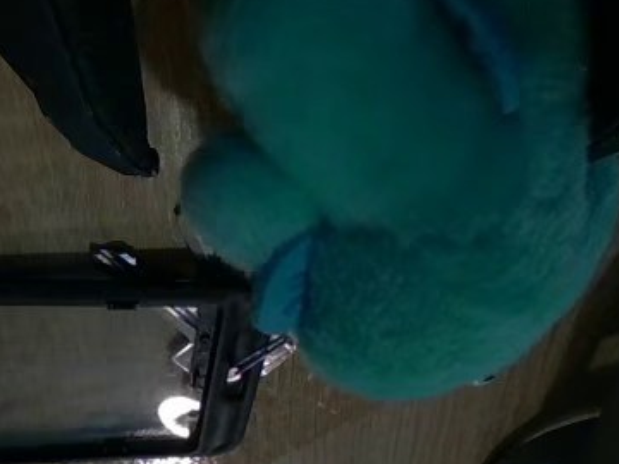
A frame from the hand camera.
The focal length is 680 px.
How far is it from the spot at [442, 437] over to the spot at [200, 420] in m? 0.085
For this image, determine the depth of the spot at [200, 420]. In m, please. 0.179
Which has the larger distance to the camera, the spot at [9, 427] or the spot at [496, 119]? spot at [9, 427]
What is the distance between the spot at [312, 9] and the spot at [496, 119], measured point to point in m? 0.026
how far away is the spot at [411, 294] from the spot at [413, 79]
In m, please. 0.029
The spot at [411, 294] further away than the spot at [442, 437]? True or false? false
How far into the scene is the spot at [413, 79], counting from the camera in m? 0.082
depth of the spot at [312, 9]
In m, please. 0.081
